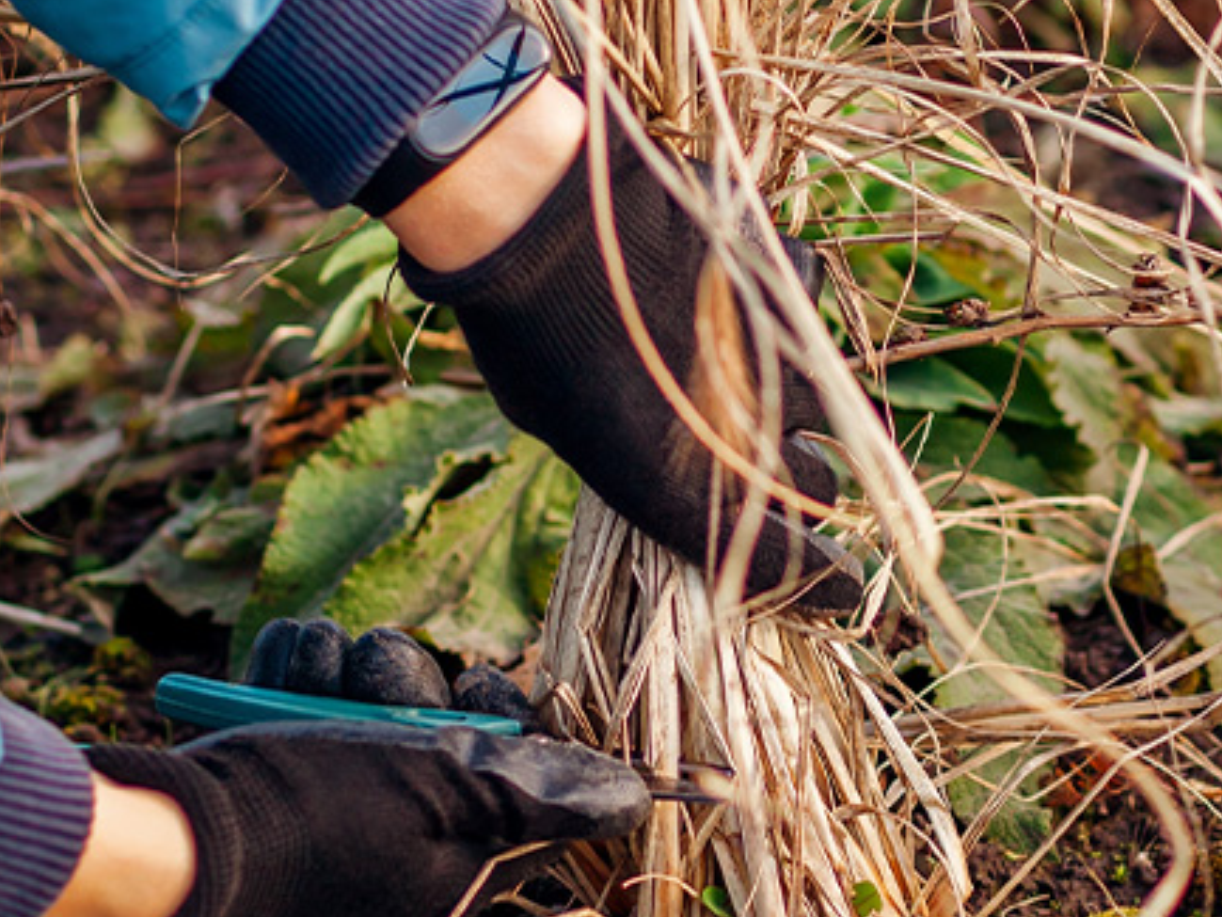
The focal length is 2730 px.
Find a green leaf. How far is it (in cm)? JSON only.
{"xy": [393, 509], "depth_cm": 96.1}
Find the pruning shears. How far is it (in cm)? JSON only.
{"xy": [340, 709], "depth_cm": 77.4}
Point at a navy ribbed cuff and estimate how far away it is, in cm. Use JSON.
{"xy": [359, 52], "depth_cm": 67.5}
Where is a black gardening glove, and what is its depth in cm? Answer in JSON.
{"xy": [340, 836], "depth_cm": 71.4}
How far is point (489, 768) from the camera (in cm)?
73.0
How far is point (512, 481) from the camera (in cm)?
95.1
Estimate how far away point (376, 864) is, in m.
0.719
